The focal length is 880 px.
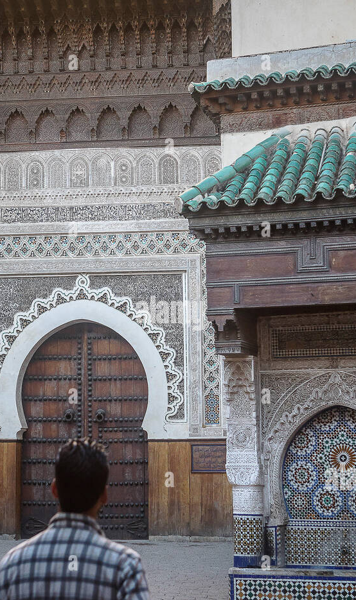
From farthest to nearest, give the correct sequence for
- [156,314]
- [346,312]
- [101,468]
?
[156,314] → [346,312] → [101,468]

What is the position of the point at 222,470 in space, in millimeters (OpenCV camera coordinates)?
(469, 1812, 9278)

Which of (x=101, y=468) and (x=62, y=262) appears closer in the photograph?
(x=101, y=468)

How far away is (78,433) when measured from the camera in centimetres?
963

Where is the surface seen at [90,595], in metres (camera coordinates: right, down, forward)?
(-0.18, 0.62, 1.82)

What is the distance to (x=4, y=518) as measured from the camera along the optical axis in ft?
31.2

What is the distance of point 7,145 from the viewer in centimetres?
1024

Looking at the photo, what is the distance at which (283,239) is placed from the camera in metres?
5.03

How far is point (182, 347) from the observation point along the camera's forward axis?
9.57m

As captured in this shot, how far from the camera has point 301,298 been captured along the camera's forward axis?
4.94 m

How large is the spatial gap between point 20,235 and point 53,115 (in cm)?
147

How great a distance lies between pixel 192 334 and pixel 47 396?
1.77 metres

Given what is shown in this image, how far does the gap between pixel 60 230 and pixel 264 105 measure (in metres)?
4.50

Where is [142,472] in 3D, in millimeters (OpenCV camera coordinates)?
(-389, 1885, 9501)

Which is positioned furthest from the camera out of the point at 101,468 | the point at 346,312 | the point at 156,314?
the point at 156,314

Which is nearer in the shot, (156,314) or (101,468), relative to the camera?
(101,468)

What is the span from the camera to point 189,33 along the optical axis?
10.1 m

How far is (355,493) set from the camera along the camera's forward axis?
5.34m

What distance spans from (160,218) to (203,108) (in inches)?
154

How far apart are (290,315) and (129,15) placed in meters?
5.81

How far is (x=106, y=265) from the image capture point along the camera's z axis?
978 cm

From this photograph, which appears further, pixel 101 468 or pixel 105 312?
pixel 105 312

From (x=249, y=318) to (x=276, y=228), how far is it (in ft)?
2.18
